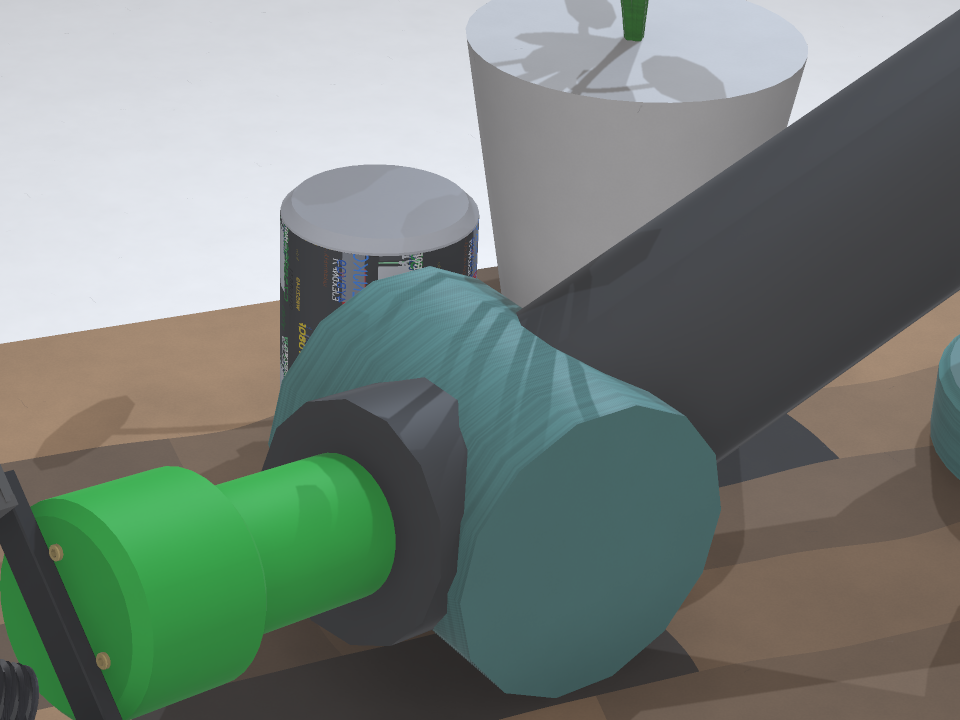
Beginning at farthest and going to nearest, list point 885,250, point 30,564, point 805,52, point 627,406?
point 805,52 → point 885,250 → point 627,406 → point 30,564

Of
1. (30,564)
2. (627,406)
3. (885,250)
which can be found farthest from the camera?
(885,250)

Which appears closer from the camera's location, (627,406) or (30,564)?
(30,564)

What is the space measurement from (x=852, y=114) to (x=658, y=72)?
145mm

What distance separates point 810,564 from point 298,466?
0.226 meters

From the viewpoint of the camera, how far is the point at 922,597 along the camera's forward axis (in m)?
0.863

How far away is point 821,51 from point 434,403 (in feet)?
9.301

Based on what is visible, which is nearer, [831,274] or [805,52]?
[831,274]

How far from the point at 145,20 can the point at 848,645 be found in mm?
2817

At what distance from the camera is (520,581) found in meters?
0.762

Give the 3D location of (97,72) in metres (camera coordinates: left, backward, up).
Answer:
(0.536, -3.327, 0.403)

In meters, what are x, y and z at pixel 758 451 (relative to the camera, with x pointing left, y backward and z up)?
(-0.111, -0.950, -0.037)

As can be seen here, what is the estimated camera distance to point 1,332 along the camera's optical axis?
2642 mm

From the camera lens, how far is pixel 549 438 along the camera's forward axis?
746 millimetres

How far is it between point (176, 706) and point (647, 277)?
21.3cm

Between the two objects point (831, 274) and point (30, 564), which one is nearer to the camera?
point (30, 564)

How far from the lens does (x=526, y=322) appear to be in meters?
0.807

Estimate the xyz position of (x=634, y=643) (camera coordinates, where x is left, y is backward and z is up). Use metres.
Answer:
(-0.053, -0.809, -0.097)

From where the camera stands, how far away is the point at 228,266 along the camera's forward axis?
2.809 metres

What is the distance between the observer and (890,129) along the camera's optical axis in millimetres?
819

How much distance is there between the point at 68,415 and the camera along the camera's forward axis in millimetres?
953

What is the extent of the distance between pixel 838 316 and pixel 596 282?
8.3cm

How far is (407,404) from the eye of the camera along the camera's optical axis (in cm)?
76.3
